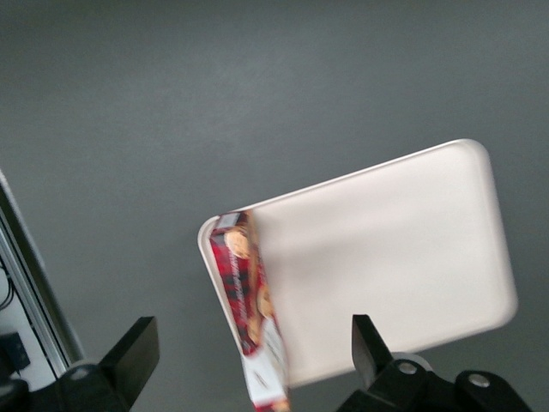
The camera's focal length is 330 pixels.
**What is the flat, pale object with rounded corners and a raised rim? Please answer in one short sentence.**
It is a shallow rectangular tray.

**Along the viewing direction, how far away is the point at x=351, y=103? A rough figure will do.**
around 15 inches

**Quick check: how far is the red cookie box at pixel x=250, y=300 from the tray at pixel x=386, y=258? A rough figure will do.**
around 8 inches

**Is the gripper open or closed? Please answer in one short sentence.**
The gripper is open.

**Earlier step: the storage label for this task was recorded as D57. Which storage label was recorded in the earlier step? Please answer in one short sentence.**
The recorded storage label was D57.

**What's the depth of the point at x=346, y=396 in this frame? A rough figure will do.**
around 18 inches

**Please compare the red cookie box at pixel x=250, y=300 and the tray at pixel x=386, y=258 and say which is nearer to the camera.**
the red cookie box

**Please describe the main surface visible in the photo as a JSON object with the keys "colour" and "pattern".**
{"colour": "grey", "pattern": "plain"}

